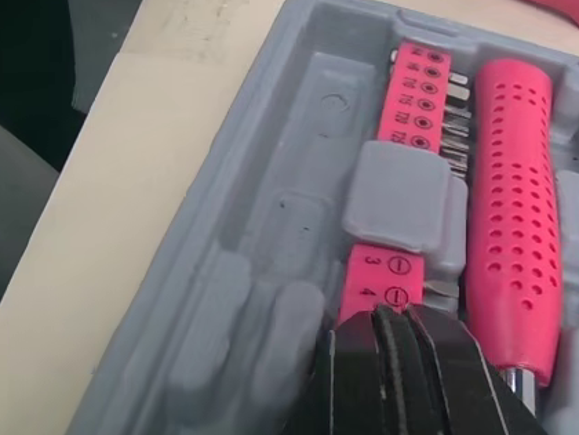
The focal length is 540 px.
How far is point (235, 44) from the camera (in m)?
0.169
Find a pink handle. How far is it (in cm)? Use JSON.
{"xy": [514, 257], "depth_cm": 11.6}
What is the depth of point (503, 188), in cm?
12.8
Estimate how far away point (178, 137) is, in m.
0.142
